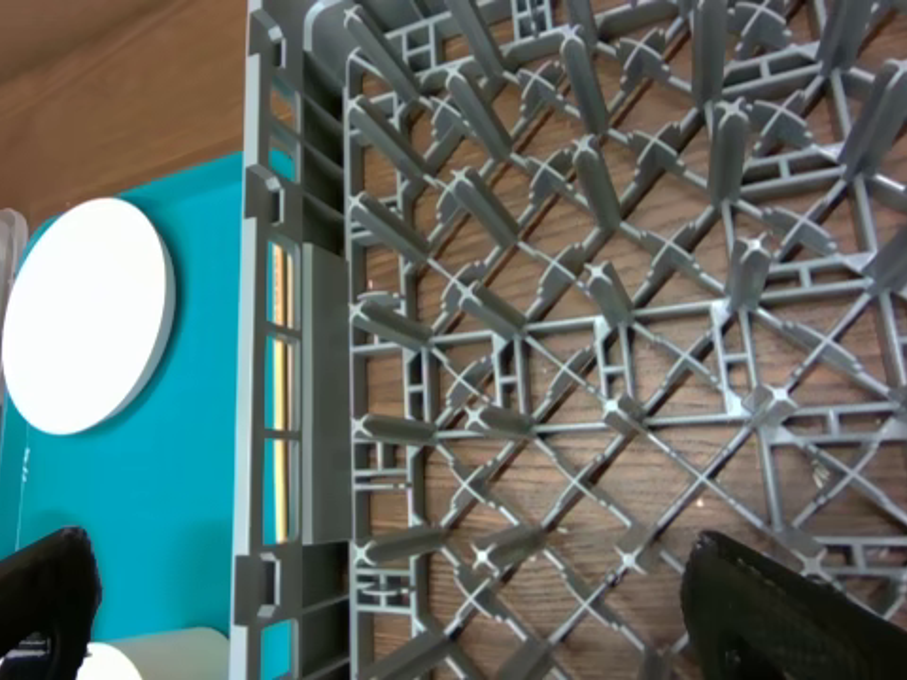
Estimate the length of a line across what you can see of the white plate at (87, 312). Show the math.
Real size ≈ 18.7 cm
Edge pixels: (51, 435), (128, 202)
Size in the image = √((128 − 51)² + (435 − 202)²) = 245 px
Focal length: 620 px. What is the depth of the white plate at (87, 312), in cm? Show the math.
Depth = focal length × real size / size in the image = 620 × 18.7 / 245 = 47.3 cm
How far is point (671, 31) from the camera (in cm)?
31.5
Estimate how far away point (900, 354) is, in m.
0.25
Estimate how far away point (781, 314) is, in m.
0.27
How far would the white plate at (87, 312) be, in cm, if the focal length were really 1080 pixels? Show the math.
Depth = focal length × real size / size in the image = 1080 × 18.7 / 245 = 82.4 cm
